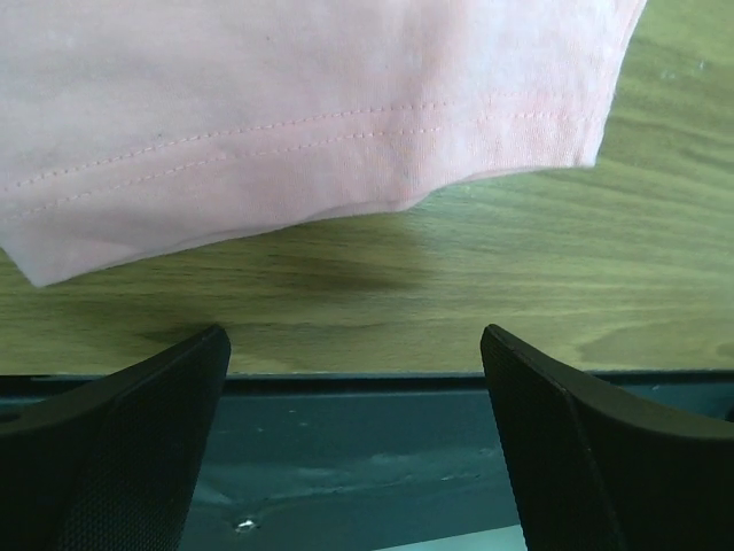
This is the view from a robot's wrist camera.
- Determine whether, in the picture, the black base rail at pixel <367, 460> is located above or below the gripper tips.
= below
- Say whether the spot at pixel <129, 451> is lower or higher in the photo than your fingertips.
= lower
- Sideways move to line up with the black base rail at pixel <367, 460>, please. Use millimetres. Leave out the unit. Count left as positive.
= -5
